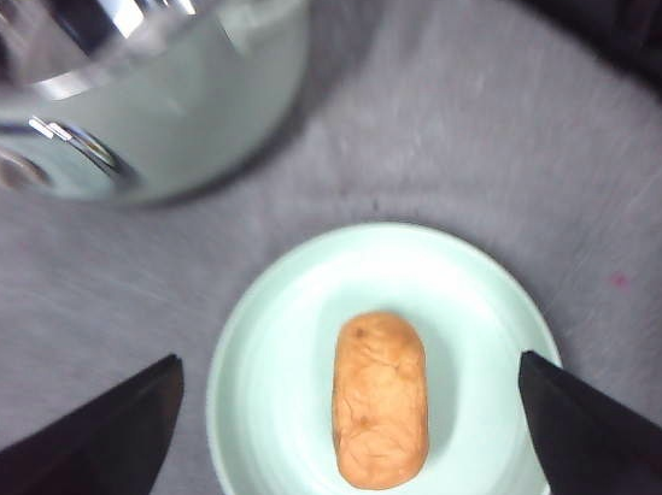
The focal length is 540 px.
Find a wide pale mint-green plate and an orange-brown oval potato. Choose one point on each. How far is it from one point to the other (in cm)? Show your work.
Wide pale mint-green plate: at (479, 482), depth ≈ 29.9 cm
Orange-brown oval potato: at (380, 381), depth ≈ 27.9 cm
Difference in the image plane ≈ 8.1 cm
Depth difference = 29.9 - 27.9 = 2.0 cm
Distance = √(difference in the image plane² + depth difference²) = √(8.1² + 2.0²) = 8.3 cm
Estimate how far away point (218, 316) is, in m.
0.36
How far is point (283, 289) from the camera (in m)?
0.34
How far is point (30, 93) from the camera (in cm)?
27.7
